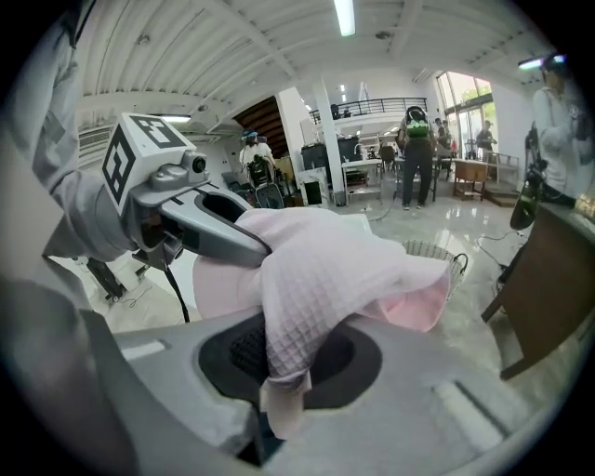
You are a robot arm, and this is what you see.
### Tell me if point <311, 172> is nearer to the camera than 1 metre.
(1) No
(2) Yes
(1)

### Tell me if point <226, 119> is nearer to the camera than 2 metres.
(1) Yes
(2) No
(2)

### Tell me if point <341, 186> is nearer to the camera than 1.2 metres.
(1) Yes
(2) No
(2)

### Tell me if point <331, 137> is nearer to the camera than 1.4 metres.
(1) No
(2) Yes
(1)

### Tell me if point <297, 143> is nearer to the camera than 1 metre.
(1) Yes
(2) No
(2)

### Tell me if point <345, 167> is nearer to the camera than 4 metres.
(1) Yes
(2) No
(1)

